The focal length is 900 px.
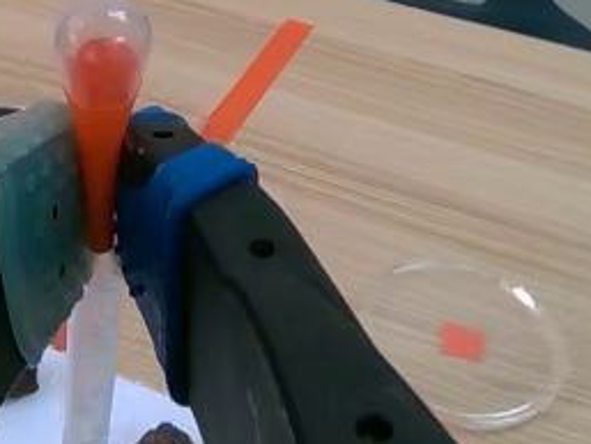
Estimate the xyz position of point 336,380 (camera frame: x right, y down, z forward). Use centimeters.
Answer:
(0.3, 1.2, 7.3)

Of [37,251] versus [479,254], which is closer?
[37,251]

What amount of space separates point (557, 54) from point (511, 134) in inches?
4.51

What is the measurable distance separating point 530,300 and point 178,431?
7.50 inches

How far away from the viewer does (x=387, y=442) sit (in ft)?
0.223

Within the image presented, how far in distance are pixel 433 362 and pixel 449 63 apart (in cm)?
26.0

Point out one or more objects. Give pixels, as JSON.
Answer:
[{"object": "dropper", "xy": [88, 429]}]

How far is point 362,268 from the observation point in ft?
1.480

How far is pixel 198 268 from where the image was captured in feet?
0.312

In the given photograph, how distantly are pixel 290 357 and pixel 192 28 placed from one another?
549mm

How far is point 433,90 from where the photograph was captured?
57.9cm

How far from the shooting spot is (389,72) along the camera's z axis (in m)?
0.590

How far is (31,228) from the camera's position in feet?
0.350

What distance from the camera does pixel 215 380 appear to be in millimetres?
93

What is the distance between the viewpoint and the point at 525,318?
439 mm

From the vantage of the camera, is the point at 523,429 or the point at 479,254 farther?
the point at 479,254

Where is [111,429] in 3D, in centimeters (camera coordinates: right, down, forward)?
(-7.3, 8.2, 36.1)
